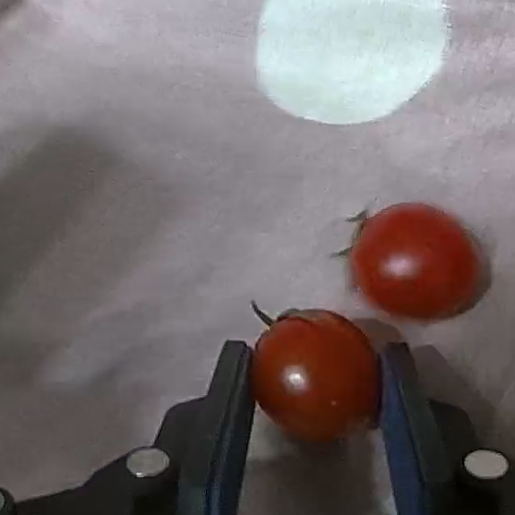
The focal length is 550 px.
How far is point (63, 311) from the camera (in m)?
0.151
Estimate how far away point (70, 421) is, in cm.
13.2
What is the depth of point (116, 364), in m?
0.141
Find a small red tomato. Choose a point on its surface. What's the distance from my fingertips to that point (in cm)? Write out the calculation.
Where the fingertips would meet: at (326, 373), depth ≈ 12.9 cm
Small red tomato: at (415, 261), depth ≈ 12.7 cm
Ahead = object depth − fingertip depth = 12.7 − 12.9 = -0.2 cm
Right of the fingertips ≈ 2.1 cm
Down from the fingertips ≈ -2.7 cm
Total distance = √(ahead² + right² + down²) = √((-0.2)² + 2.1² + (-2.7)²) = 3.4 cm
